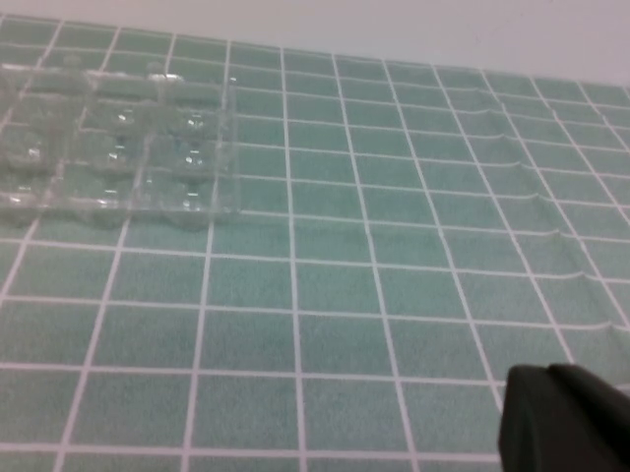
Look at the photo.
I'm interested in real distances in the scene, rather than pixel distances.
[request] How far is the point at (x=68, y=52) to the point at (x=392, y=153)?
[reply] 26.9 cm
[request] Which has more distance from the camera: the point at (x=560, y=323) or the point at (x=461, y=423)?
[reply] the point at (x=560, y=323)
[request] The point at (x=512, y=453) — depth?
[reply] 11.0 cm
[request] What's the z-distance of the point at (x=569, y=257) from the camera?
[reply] 38.6 cm
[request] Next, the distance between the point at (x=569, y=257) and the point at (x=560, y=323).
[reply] 6.2 cm
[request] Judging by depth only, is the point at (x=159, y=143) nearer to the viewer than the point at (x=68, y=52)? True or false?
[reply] true
